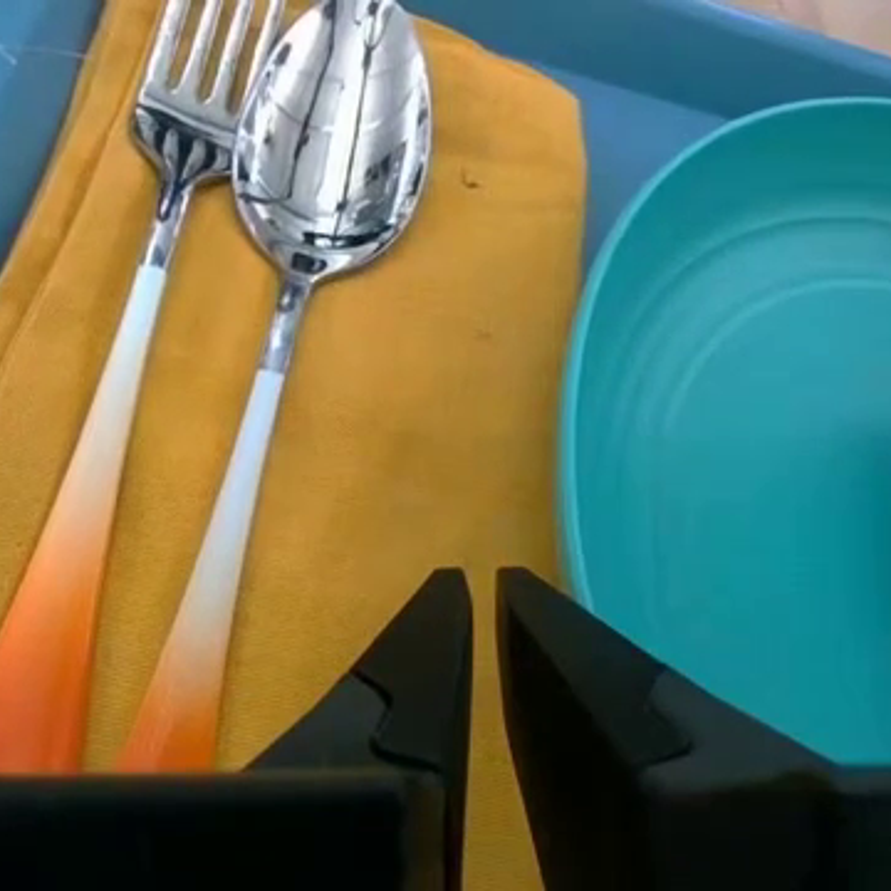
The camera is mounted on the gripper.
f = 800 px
The lateral correction needed for the cream utensil handle at pixel (23, 718) is to the left.
The lateral correction needed for the spoon is to the left.
The approach depth from the fingertips to the orange-yellow napkin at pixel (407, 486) is about 43 millimeters.
Measured along the approach axis, the fingertips are short of the spoon by 78 millimeters.
Seen from the wrist camera, the orange-yellow napkin is offset from the fingertips by 9 millimeters to the left.
